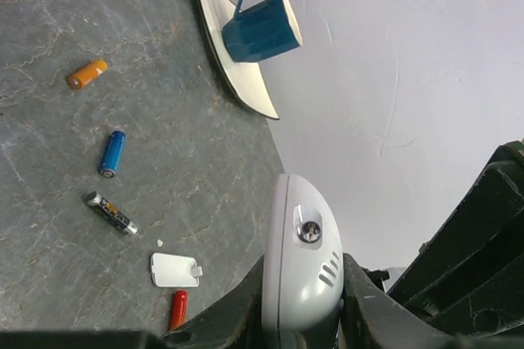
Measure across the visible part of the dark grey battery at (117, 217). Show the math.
Physical size ~ 4.3 cm
Opposite edges: (89, 195), (136, 233)
Apparent size = sqrt((136 - 89)**2 + (233 - 195)**2) = 60 px
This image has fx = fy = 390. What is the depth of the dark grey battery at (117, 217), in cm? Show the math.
Depth = focal length * physical size / apparent size = 390 * 4.3 / 60 = 27.9 cm
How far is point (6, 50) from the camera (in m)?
0.24
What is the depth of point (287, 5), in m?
0.60
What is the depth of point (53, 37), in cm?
27.9
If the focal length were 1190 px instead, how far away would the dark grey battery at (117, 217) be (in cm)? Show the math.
Depth = focal length * physical size / apparent size = 1190 * 4.3 / 60 = 85.3 cm
